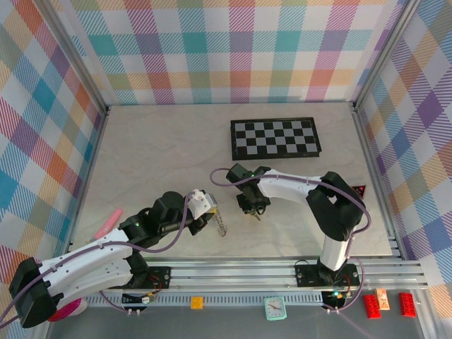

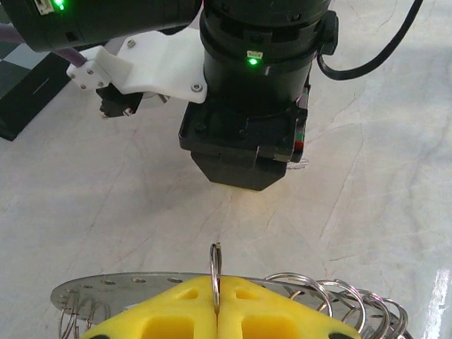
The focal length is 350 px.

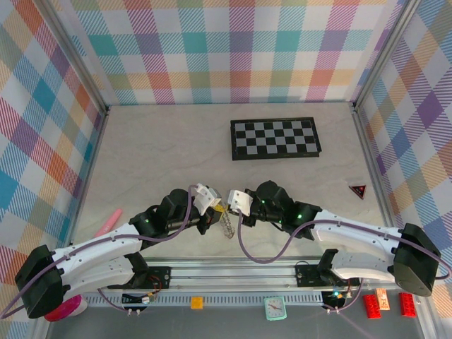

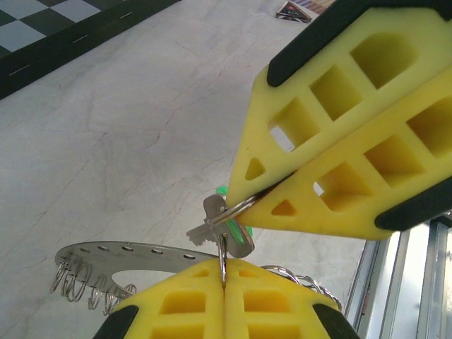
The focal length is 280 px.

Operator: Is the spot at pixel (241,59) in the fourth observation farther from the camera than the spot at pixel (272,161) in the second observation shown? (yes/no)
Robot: yes
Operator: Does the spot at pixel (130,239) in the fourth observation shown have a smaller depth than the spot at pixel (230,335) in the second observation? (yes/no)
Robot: no
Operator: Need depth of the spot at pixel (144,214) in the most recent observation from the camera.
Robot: 9.7 inches
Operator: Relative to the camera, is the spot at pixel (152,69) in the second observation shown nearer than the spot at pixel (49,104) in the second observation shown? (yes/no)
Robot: yes
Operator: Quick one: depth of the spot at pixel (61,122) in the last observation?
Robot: 11.1 inches
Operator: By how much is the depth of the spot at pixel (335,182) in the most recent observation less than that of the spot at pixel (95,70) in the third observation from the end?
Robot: 4.2 inches
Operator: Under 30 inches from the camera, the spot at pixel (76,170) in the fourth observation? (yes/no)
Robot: yes
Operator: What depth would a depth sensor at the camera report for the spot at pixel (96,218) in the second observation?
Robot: 10.9 inches
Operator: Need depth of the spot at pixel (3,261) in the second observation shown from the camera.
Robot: 10.3 inches
